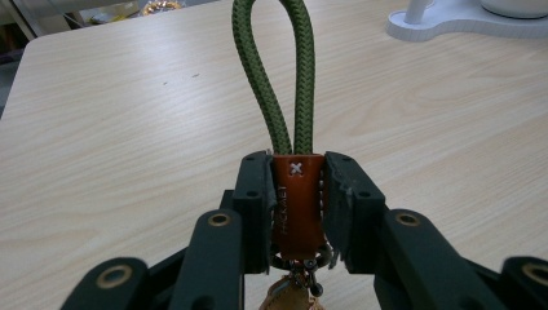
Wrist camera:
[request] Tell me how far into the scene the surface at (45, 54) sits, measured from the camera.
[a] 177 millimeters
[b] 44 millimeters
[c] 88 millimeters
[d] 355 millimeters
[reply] [d] 355 millimeters
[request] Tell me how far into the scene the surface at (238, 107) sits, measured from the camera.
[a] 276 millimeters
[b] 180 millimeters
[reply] [a] 276 millimeters
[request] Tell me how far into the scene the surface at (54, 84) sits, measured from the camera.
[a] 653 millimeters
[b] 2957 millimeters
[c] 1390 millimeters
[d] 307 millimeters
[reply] [d] 307 millimeters
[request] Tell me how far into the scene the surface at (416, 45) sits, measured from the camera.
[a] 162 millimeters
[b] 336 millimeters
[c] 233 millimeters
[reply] [b] 336 millimeters
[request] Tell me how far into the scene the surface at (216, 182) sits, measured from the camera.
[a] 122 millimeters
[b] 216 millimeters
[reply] [b] 216 millimeters
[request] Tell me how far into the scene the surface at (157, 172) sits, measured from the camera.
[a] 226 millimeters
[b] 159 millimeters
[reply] [a] 226 millimeters
